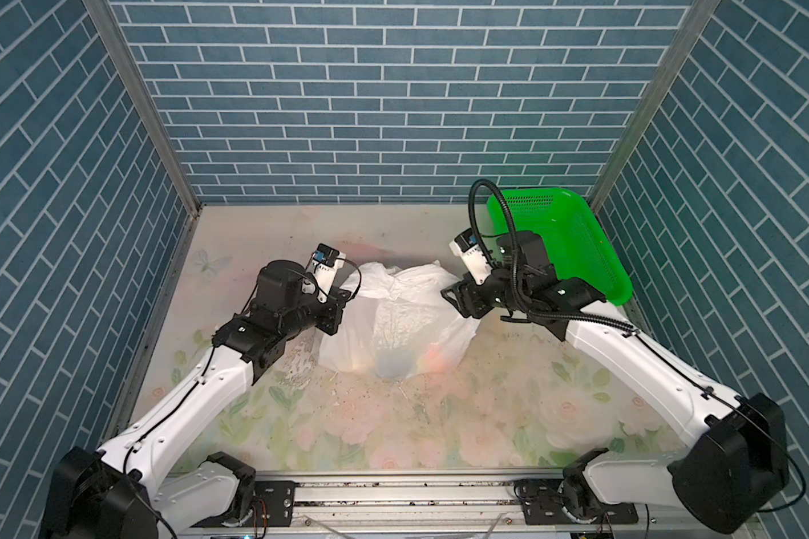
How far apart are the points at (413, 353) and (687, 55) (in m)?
0.871
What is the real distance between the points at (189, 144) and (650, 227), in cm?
119.5
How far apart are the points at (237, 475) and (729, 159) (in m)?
1.037
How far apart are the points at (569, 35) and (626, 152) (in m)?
0.382
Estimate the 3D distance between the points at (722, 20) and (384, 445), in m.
1.065
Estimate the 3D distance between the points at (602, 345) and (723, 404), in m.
0.125
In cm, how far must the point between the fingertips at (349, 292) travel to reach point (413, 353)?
19.8
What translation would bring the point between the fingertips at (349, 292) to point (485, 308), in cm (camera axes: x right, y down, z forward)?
24.3, 1.8, -7.4
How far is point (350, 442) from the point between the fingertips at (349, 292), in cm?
29.6
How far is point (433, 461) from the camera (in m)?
0.801
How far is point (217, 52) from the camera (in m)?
0.928
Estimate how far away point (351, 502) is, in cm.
76.7
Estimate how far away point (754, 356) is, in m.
0.739
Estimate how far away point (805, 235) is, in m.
0.653
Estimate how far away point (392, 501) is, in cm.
76.6
